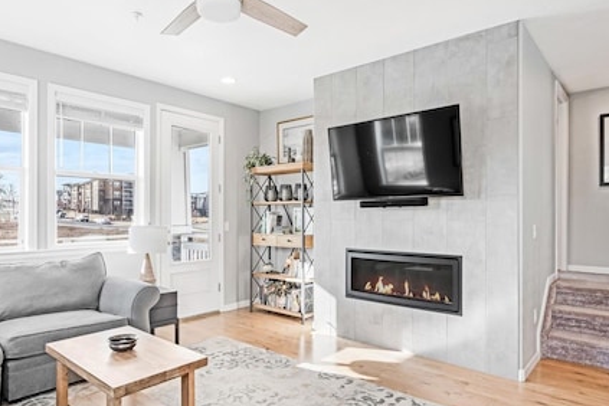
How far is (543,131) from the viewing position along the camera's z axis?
3.68m

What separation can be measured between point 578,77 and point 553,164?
0.97 meters

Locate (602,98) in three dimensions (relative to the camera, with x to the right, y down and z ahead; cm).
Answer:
(338, -118, 479)

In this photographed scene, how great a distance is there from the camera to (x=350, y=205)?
4.05 m

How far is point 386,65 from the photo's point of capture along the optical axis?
149 inches

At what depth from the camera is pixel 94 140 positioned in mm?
4005

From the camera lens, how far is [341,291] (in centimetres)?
408

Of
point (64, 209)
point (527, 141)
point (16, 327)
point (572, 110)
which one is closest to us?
point (16, 327)

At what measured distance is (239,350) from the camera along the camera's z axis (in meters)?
3.56

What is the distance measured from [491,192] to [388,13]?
1517mm

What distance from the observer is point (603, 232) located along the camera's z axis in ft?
15.5

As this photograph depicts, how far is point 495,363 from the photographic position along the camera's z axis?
3104 mm

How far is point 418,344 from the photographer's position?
354 cm

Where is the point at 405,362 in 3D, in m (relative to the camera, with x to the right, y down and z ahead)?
(0.83, 1.32, 3.38)

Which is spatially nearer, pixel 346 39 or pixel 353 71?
pixel 346 39

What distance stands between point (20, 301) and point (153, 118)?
2.23 meters

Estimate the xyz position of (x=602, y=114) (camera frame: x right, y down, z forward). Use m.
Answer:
(3.38, -1.00, 4.78)

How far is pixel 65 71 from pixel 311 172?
104 inches

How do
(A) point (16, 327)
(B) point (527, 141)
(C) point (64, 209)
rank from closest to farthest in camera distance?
(A) point (16, 327), (B) point (527, 141), (C) point (64, 209)

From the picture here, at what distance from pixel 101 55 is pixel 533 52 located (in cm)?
365

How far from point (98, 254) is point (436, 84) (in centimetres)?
326

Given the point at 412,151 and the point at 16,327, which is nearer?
the point at 16,327
